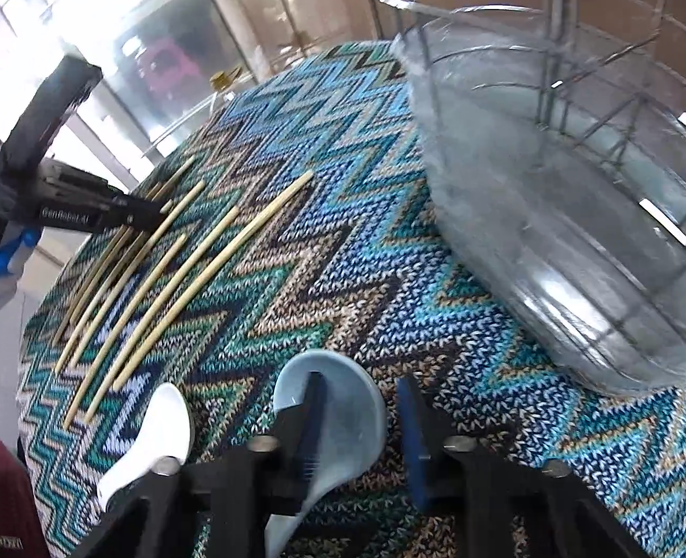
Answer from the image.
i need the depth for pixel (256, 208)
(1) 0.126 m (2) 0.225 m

(2)

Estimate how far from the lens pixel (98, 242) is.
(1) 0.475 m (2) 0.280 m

(2)

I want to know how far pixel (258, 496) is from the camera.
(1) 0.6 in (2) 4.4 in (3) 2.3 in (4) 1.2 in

(3)

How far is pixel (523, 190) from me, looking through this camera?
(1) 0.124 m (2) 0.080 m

(2)

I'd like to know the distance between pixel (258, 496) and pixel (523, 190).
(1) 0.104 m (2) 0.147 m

(1)

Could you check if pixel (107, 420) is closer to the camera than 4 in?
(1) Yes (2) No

(2)

